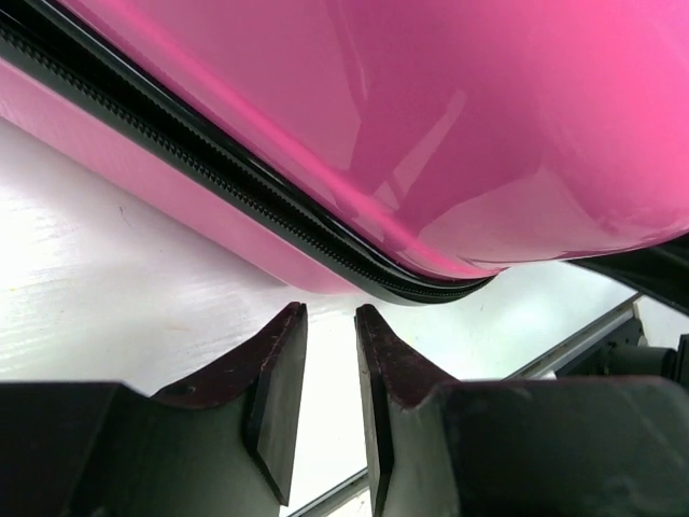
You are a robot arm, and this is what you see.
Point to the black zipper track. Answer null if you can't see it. column 248, row 194
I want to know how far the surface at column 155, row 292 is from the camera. About 20.6 cm
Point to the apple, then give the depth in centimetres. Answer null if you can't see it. null
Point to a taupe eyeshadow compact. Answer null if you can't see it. null
